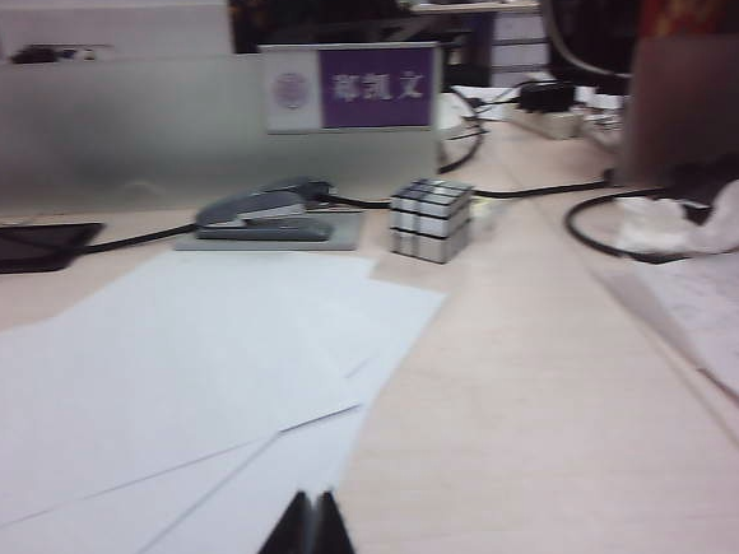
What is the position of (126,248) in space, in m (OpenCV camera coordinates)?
(-0.241, -0.028, 0.576)

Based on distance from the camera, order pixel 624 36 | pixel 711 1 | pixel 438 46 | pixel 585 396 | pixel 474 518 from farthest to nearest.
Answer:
pixel 624 36, pixel 711 1, pixel 438 46, pixel 585 396, pixel 474 518

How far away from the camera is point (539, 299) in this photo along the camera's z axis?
46.2 cm

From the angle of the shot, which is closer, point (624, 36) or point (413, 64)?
point (413, 64)

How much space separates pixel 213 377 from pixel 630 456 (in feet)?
0.839

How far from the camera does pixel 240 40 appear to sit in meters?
0.729

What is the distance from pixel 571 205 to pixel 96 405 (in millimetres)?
507

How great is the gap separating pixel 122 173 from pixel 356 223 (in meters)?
0.277

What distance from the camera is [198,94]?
614 millimetres

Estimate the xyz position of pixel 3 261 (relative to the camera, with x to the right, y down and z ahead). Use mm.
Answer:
(-343, -14, 543)

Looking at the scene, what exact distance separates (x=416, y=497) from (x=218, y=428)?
0.124m

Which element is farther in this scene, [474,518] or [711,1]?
[711,1]

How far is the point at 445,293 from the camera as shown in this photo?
477mm

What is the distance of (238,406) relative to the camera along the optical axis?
1.175ft

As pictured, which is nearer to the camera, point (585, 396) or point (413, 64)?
point (585, 396)

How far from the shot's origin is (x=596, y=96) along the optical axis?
0.889 m

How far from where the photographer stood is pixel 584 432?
1.087ft

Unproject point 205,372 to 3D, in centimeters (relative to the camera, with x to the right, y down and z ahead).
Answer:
(-11.0, 6.4, 39.0)

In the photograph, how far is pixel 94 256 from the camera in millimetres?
563

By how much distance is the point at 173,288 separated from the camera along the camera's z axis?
19.62 inches

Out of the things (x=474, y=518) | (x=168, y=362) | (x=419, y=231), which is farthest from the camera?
(x=419, y=231)

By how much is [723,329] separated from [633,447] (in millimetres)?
147

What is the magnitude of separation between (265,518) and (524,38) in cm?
371.9
